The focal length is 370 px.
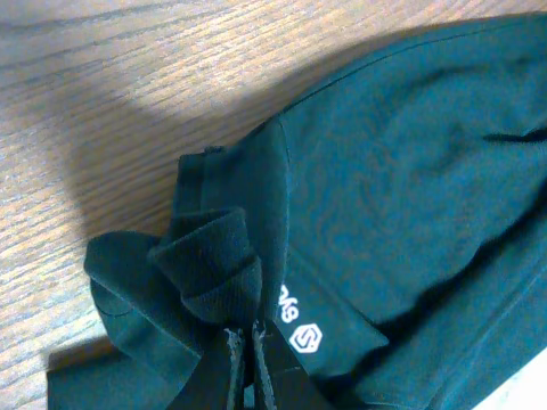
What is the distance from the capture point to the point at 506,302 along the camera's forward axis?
306mm

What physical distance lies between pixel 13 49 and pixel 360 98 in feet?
0.759

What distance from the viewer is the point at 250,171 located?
231 mm

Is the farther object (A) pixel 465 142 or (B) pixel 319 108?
(A) pixel 465 142

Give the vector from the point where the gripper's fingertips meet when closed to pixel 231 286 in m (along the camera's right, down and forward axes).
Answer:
(-0.005, -0.011, 0.010)

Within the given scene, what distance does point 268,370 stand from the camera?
0.066 metres

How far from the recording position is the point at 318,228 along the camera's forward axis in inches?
10.65

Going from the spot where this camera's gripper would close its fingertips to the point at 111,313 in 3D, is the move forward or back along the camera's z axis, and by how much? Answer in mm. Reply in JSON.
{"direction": "forward", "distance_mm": 118}

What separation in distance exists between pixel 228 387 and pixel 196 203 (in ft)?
0.564

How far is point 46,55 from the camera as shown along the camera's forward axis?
212mm

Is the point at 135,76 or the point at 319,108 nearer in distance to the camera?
the point at 135,76

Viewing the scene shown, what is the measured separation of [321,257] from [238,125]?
11.1 centimetres

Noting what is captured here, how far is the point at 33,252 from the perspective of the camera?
0.208 metres

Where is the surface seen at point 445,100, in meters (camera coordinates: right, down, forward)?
(0.138, -0.085, 0.309)

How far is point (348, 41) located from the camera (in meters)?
0.285

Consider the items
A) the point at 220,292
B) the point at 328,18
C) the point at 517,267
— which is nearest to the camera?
the point at 220,292

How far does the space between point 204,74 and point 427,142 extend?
183mm

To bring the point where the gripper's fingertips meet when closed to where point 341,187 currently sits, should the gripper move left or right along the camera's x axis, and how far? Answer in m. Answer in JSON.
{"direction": "right", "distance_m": 0.057}

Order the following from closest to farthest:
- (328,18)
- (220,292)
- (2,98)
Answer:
(220,292) → (2,98) → (328,18)

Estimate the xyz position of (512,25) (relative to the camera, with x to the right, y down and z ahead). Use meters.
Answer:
(0.210, -0.158, 0.338)

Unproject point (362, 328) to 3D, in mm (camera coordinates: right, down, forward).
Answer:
(63, 89, 269)

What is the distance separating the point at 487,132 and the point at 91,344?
34.1 centimetres

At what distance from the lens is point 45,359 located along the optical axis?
0.688 feet

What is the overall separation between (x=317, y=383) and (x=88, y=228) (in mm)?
185

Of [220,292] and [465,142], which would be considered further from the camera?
[465,142]

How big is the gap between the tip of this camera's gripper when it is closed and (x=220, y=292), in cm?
1.5

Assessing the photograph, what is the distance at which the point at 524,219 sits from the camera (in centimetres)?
33.0
